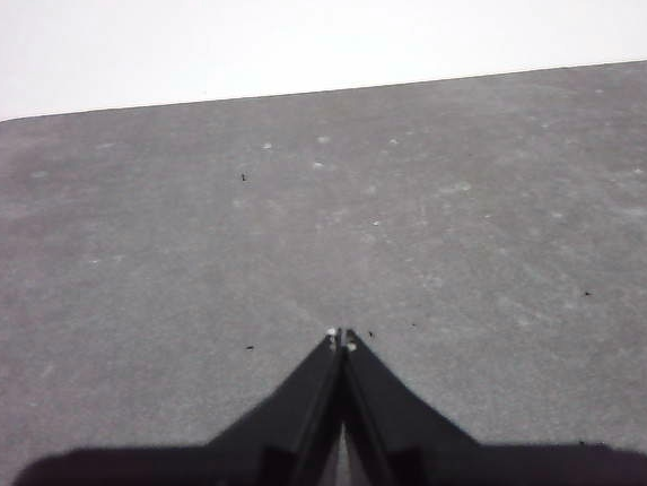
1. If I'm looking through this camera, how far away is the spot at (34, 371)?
30.7 cm
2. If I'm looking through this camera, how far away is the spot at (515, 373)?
28.2 cm
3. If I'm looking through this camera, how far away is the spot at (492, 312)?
32.5 cm
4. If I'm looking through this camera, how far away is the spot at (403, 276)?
36.4 cm
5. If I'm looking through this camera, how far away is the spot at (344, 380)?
11.0 cm
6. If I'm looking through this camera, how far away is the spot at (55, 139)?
63.8 cm
